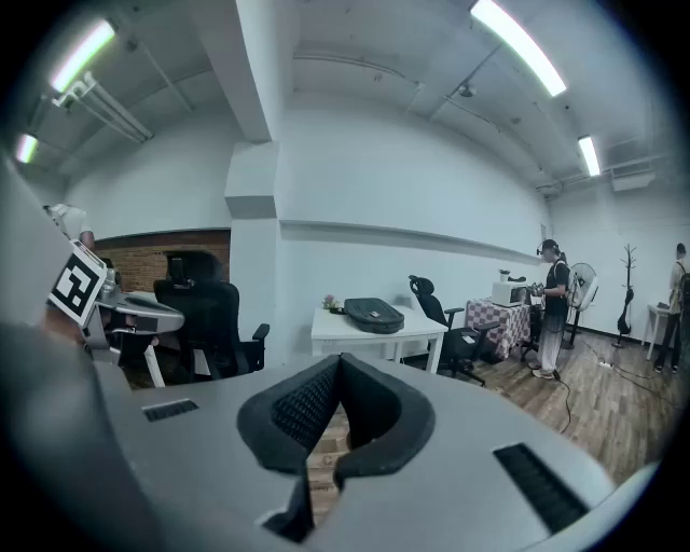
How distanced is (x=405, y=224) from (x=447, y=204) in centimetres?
66.0

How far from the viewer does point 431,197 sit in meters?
1.541

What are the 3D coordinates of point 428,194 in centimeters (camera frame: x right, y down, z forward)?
(90.0, -84.1, 153.2)

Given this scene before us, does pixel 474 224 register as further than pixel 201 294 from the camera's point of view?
Yes

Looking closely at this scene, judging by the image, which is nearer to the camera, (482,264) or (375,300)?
(375,300)

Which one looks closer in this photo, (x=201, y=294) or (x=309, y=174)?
(x=201, y=294)

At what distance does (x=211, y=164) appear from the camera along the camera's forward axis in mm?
1142

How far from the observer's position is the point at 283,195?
1277mm

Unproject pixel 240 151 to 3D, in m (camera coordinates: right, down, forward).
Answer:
(-0.860, -1.015, 1.034)

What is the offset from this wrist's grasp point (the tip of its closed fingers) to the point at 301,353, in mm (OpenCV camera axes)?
(-421, 744, 1397)

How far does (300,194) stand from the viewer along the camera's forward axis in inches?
51.32

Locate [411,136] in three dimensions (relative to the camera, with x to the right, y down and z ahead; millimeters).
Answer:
(777, -1590, 1484)

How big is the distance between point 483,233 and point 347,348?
2.178m

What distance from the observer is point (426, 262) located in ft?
5.642

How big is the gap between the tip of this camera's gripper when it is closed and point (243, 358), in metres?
0.996

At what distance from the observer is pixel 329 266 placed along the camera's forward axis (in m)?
1.530

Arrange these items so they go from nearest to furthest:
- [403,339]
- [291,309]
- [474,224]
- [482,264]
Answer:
1. [403,339]
2. [291,309]
3. [474,224]
4. [482,264]

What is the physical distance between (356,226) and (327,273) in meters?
0.525

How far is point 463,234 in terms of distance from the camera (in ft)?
5.352

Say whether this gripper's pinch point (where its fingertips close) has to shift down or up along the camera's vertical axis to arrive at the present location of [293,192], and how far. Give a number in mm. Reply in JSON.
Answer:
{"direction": "up", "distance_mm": 752}

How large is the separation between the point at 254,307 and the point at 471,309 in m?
2.454

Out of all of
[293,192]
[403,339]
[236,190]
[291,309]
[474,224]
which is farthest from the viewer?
[474,224]

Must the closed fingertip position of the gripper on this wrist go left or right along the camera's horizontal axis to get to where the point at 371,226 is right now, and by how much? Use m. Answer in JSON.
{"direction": "right", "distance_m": 0.264}

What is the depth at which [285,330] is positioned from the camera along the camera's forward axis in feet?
4.817

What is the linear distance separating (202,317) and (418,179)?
2109mm

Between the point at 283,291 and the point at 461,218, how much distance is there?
212.7 centimetres

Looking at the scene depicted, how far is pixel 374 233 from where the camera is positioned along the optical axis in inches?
62.90
